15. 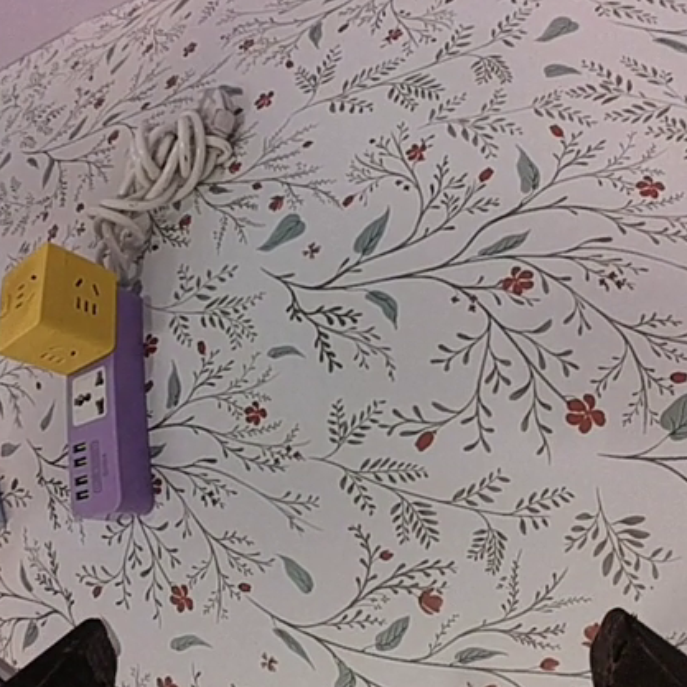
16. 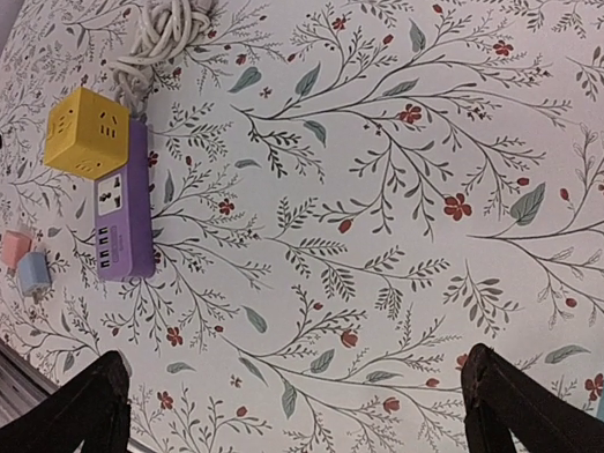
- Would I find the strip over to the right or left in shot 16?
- Left
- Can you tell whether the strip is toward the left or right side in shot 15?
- Left
